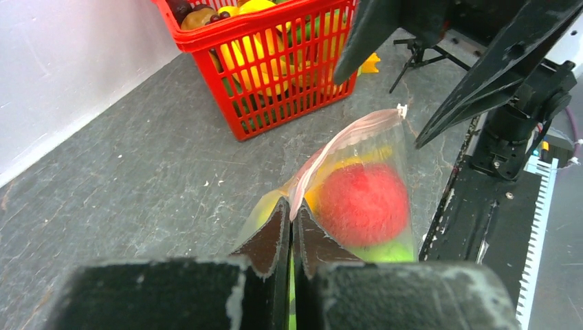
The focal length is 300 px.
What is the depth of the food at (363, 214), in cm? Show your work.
Real size ≈ 6.5 cm
Edges: (362, 164), (364, 246)
Size in the image = √((364 - 362)² + (246 - 164)²) = 82 px
Distance from the camera = focal length · real size / size in the image = 300 · 6.5 / 82 = 23.8 cm
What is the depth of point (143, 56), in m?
0.725
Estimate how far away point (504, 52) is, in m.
0.167
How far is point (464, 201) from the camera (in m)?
0.449
